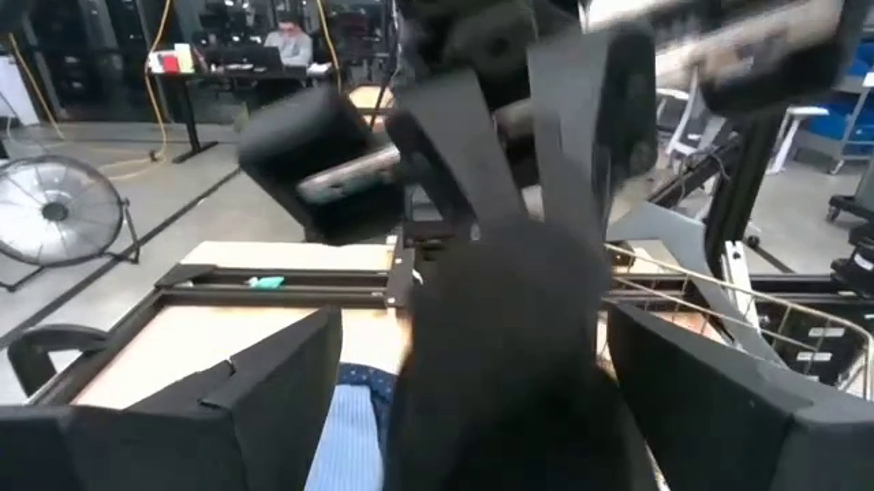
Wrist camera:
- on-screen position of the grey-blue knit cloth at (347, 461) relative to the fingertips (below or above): below
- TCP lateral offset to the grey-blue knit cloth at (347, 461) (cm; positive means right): -8.8
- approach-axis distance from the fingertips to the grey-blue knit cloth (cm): 18.8
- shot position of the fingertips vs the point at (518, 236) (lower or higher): lower
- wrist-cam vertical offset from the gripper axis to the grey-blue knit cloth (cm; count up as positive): -23.6
